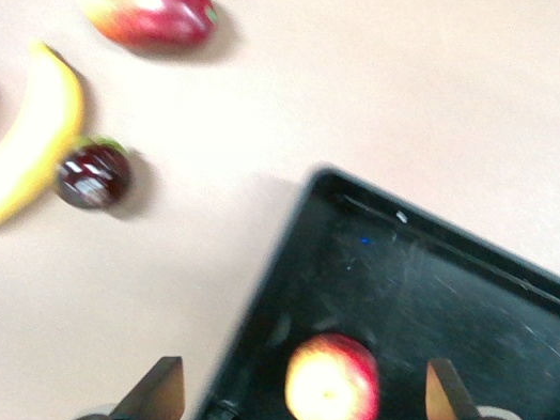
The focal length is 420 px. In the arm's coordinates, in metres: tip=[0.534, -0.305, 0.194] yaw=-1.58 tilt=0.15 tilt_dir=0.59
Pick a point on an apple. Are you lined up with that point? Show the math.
Apple: at (331, 377)
Spot straight below the gripper: (340, 304)
Offset right in the picture ~ -0.003 m
Offset up in the picture ~ -0.042 m
Picture right, in the arm's axes = (cos(yaw), sin(yaw)) = (cos(-1.58), sin(-1.58)) = (-0.009, -1.000)
Picture up, in the arm's axes = (-sin(yaw), cos(yaw)) = (1.000, -0.009)
Move = offset right * picture right + offset up * picture up = -0.003 * (-0.009, -1.000) + (-0.042) * (1.000, -0.009) = (-0.042, 0.003) m
Goal = tip + move = (0.534, -0.305) + (-0.042, 0.003) = (0.492, -0.302) m
Distance to move = sqrt((-0.042)**2 + 0.003**2) = 0.042 m
Lined up (within 0.02 m)? 0.042 >= 0.02, so no
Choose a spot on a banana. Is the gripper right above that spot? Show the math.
Banana: at (42, 137)
Spot straight below the gripper: (340, 304)
Offset right in the picture ~ -0.271 m
Offset up in the picture ~ 0.156 m
Picture right, in the arm's axes = (cos(yaw), sin(yaw)) = (cos(-1.58), sin(-1.58)) = (-0.009, -1.000)
Picture up, in the arm's axes = (-sin(yaw), cos(yaw)) = (1.000, -0.009)
Move = offset right * picture right + offset up * picture up = -0.271 * (-0.009, -1.000) + 0.156 * (1.000, -0.009) = (0.158, 0.270) m
Goal = tip + move = (0.534, -0.305) + (0.158, 0.270) = (0.692, -0.035) m
Distance to move = sqrt(0.158**2 + 0.270**2) = 0.313 m
Lined up (within 0.02 m)? 0.313 >= 0.02, so no
